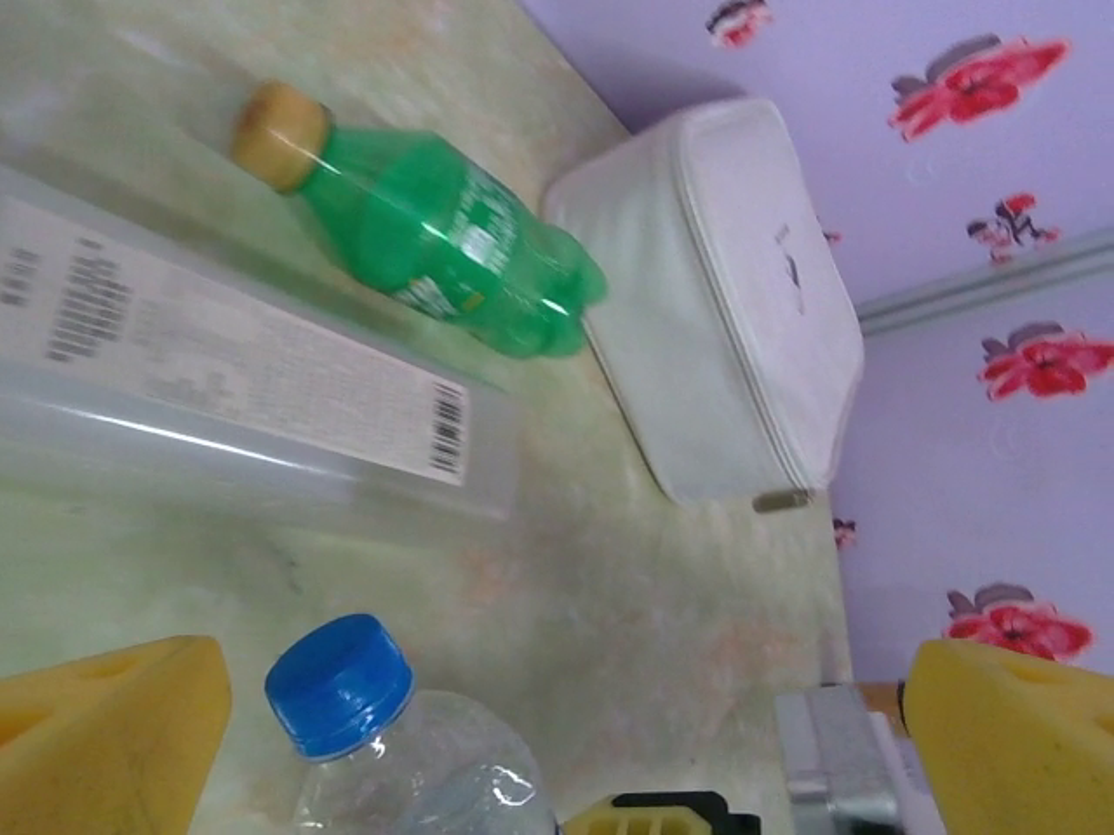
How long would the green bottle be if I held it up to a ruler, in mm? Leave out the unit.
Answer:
147
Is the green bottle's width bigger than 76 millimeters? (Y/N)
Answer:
N
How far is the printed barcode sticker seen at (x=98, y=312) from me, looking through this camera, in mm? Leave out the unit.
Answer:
138
